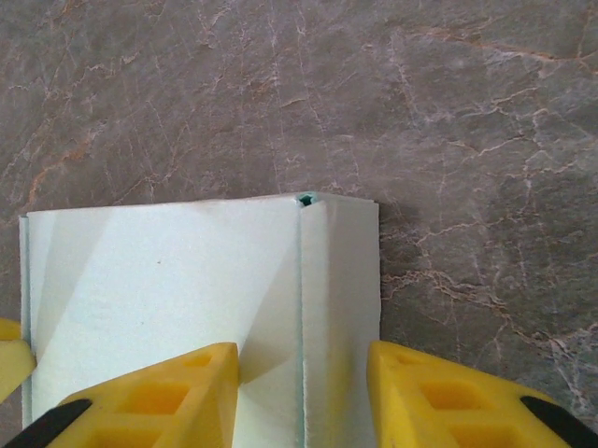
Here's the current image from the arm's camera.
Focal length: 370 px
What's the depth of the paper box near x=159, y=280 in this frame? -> 11.2 centimetres
